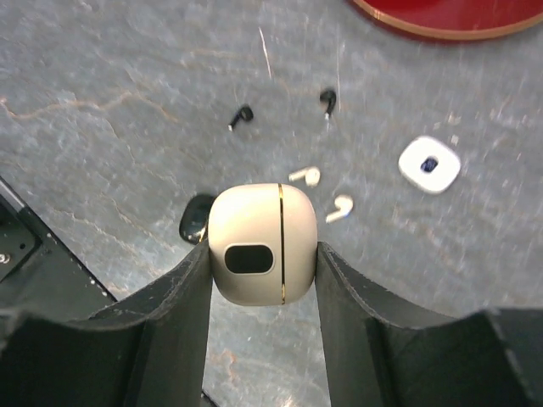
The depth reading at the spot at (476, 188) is 32.8 centimetres.
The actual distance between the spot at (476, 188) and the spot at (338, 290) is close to 30.1 centimetres.
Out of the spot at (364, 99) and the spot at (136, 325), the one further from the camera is the spot at (364, 99).
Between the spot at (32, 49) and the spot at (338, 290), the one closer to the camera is the spot at (338, 290).
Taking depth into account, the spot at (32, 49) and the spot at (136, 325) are 50.7 centimetres apart.
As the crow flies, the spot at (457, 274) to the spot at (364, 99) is 20.2 centimetres.
